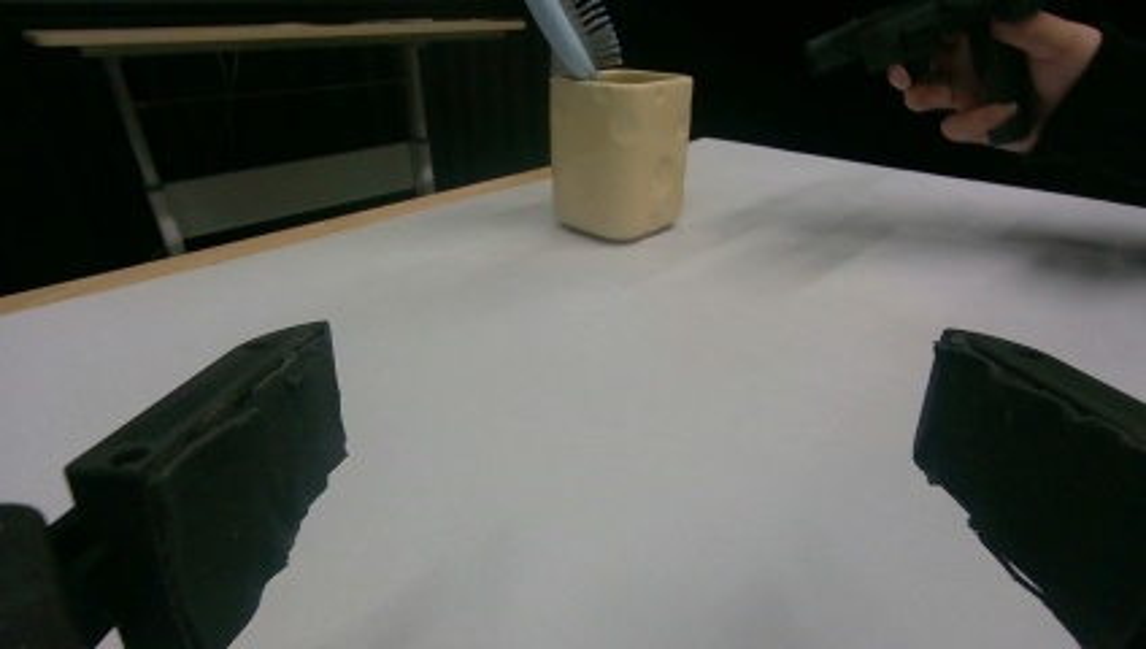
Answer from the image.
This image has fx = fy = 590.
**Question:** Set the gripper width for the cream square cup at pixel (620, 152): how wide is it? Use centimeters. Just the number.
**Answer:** 9.7

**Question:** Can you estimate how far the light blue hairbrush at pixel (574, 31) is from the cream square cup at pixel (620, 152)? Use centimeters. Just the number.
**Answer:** 8.9

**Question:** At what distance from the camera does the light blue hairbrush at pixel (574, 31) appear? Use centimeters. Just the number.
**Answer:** 39.9

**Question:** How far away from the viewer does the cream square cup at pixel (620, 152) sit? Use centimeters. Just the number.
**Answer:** 40.0

